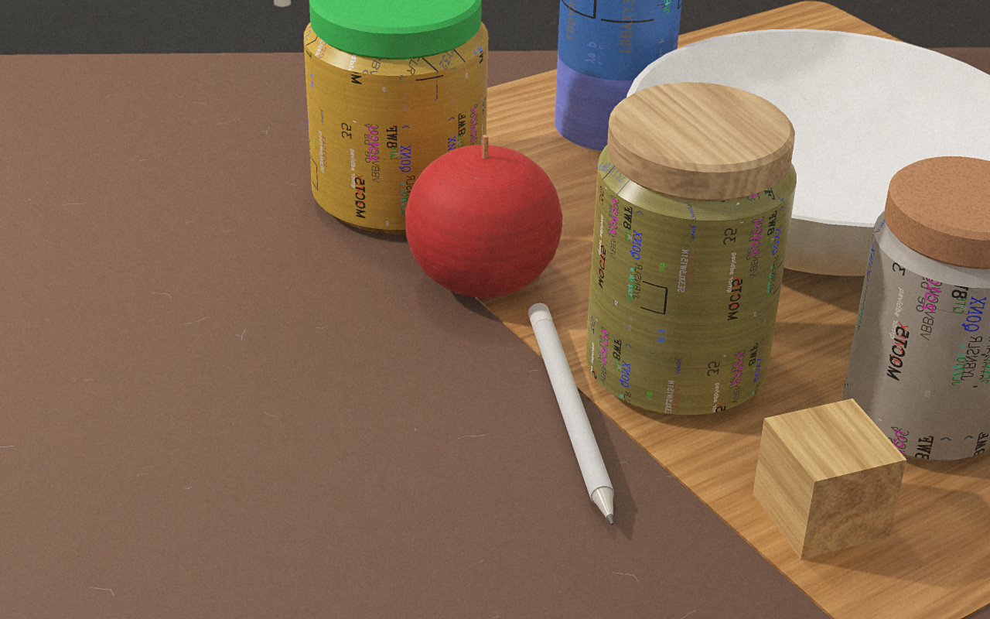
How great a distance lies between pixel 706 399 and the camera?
606 mm

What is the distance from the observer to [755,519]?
0.57 metres

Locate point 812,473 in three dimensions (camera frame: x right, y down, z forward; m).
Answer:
(0.108, 0.056, 0.535)

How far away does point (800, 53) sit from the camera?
2.585ft

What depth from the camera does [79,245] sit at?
0.71 metres

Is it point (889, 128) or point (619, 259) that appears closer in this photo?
point (619, 259)

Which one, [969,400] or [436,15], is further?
[436,15]

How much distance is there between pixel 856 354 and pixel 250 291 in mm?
262

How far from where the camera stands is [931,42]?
2539 millimetres

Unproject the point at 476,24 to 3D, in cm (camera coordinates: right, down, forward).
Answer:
(-0.8, -12.5, 68.9)

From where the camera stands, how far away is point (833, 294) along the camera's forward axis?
0.69m

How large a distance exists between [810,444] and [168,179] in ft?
1.19

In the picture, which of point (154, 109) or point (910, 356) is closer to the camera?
point (910, 356)

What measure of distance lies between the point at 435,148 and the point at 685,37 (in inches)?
10.41

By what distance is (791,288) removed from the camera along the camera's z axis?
69.4cm

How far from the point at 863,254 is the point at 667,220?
0.12m

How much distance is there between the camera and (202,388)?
628mm
